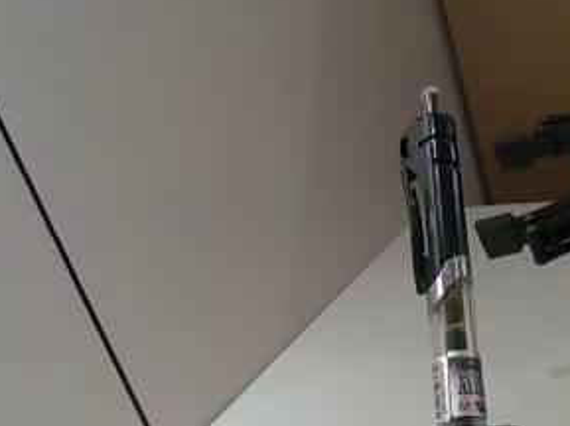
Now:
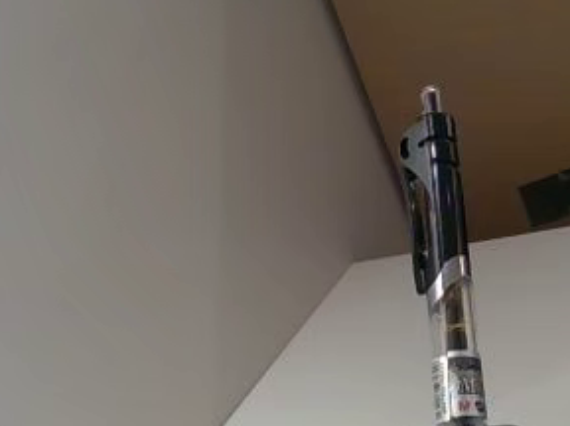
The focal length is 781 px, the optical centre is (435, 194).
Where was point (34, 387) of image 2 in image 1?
[133, 278]
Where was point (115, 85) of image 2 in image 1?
[227, 9]
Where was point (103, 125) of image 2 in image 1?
[214, 45]
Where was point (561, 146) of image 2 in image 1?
out of view
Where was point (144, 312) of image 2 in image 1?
[234, 225]
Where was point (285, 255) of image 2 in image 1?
[363, 192]
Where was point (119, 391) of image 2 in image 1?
[205, 294]
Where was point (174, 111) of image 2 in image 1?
[277, 40]
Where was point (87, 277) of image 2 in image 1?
[187, 184]
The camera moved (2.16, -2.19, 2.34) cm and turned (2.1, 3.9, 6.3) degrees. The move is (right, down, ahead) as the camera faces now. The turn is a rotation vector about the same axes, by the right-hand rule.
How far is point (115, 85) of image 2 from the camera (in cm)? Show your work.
In image 1: (227, 9)
Lens distortion: small
With the camera's turn undone = (227, 9) rotated by (-2.1, -3.9, -6.3) degrees = (153, 62)
Shift in x = 153 - 115 = 38 px
Pixels from centre = 153 - 435 = -282 px
Depth = (focal length * move right - pixels from centre * move ahead) / shift = (781 * 2.16 - (-282) * 2.34) / 38 = (1686.96 - (-659.88)) / 38 = 2346.84 / 38 = 61.8 cm
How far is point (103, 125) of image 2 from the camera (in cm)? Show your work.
In image 1: (214, 45)
Lens distortion: small
With the camera's turn undone = (214, 45) rotated by (-2.1, -3.9, -6.3) degrees = (143, 100)
Shift in x = 143 - 103 = 40 px
Pixels from centre = 143 - 435 = -292 px
Depth = (focal length * move right - pixels from centre * move ahead) / shift = (781 * 2.16 - (-292) * 2.34) / 40 = (1686.96 - (-683.28)) / 40 = 2370.24 / 40 = 59.3 cm
